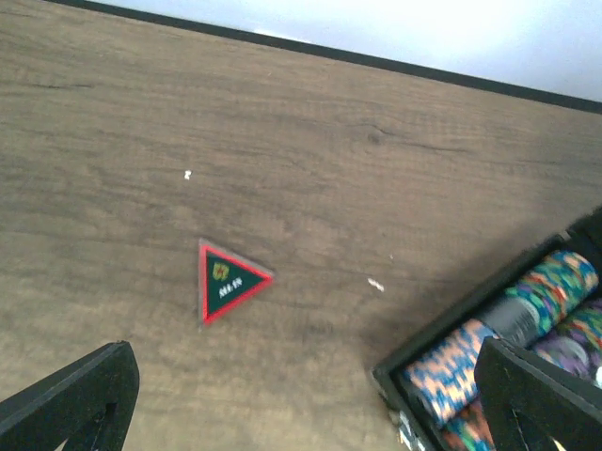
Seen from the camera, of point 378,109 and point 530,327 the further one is point 378,109.
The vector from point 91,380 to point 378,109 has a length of 0.35 metres.
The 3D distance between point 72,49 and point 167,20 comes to 0.10 metres.
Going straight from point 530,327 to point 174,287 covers 0.26 metres.
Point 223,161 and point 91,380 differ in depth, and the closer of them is point 91,380.
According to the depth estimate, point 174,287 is 0.28 metres from the camera.
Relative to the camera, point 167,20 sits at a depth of 0.39 metres.
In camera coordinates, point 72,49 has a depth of 0.34 metres.
